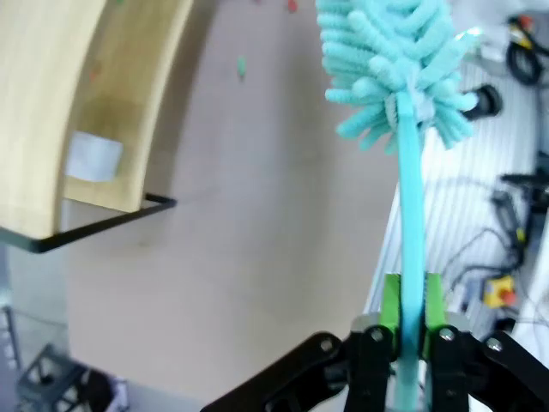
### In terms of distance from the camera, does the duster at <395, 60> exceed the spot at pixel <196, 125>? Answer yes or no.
No.

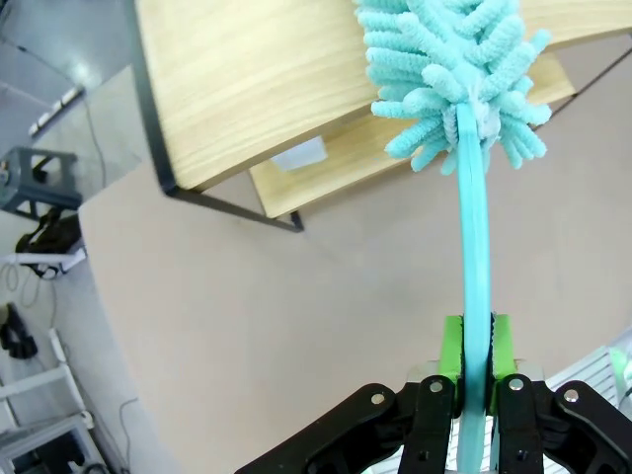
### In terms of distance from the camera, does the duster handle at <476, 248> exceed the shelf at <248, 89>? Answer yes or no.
No.

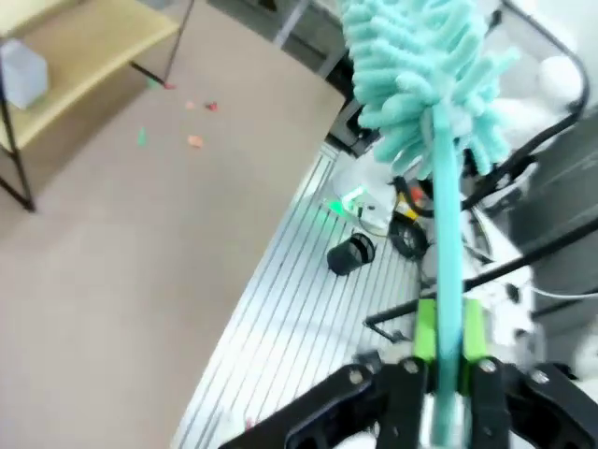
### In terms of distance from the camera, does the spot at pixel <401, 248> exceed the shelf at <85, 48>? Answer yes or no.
Yes.

